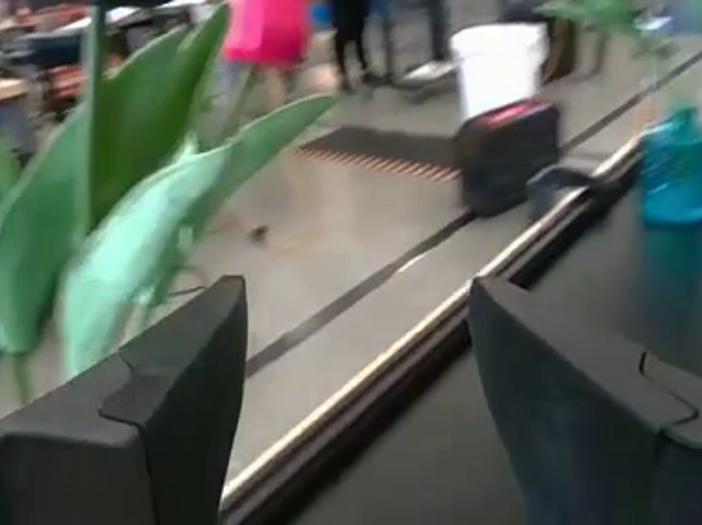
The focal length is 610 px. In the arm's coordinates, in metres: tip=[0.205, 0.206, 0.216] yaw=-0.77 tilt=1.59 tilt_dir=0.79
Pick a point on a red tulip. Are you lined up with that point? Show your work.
Red tulip: at (267, 41)
Going straight down, the gripper lands: below the image
Offset right in the image ≈ -0.019 m
Offset up in the image ≈ 0.139 m
Image right, in the arm's axes = (cos(yaw), sin(yaw)) = (cos(-0.77), sin(-0.77)) = (0.718, -0.696)
Image up, in the arm's axes = (-sin(yaw), cos(yaw)) = (0.696, 0.718)
Move = offset right × image right + offset up × image up = -0.019 × (0.718, -0.696) + 0.139 × (0.696, 0.718) = (0.083, 0.113) m
New position = tip + move = (0.205, 0.206) + (0.083, 0.113) = (0.288, 0.319) m
Distance to move = √(0.083² + 0.113²) = 0.140 m
Lined up (within 0.02 m)? 0.140 ≥ 0.02, so no
